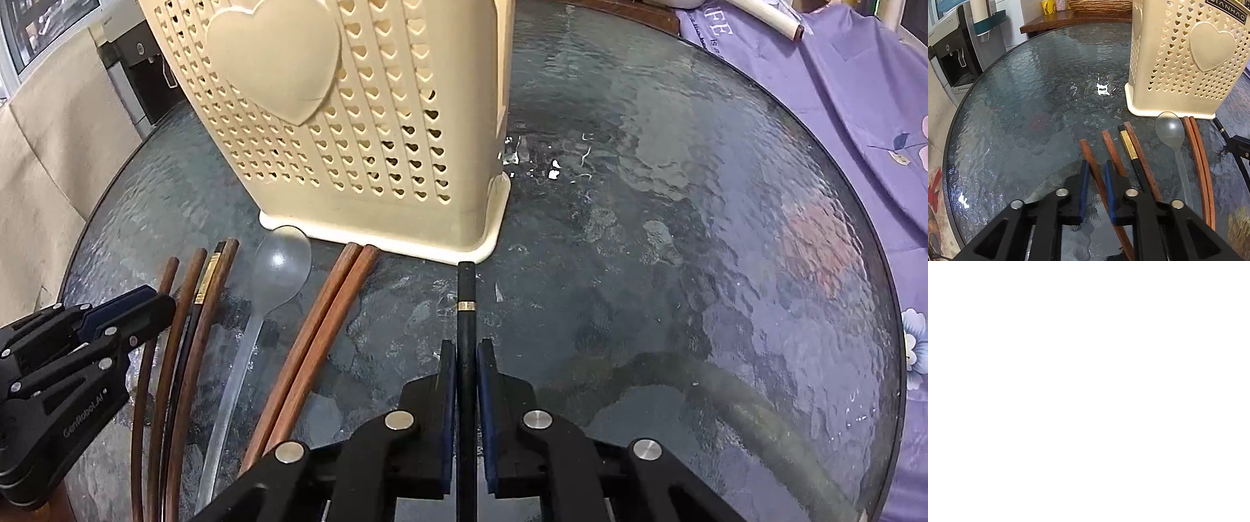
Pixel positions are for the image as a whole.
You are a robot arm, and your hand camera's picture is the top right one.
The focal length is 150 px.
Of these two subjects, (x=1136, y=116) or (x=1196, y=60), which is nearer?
(x=1196, y=60)

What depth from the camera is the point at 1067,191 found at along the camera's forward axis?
81 millimetres

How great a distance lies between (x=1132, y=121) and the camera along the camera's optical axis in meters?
0.164

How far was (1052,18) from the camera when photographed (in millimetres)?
578

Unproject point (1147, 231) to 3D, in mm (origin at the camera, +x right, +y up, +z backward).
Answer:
(24, -43, -50)

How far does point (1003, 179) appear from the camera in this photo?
131 millimetres

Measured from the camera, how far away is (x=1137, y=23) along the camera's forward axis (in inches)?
4.04

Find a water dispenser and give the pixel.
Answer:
[952, 47]

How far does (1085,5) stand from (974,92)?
60.4 centimetres

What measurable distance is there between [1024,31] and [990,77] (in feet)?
1.628

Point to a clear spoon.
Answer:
[1168, 130]

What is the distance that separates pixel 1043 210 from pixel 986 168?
119 millimetres

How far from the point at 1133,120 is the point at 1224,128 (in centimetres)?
14.3

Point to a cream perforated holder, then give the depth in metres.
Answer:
[1184,60], 0.101 metres

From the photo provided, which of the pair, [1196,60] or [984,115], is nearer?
[1196,60]

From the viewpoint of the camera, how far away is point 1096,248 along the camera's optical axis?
0.301 feet

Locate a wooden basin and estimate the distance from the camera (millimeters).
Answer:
(1098, 1), 471 millimeters

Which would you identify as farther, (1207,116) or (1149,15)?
(1207,116)

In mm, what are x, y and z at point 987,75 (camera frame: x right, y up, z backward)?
(-230, 119, -262)

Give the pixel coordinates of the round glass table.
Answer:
(1025, 108)

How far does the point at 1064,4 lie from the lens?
679 mm

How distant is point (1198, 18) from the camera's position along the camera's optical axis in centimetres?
6.6
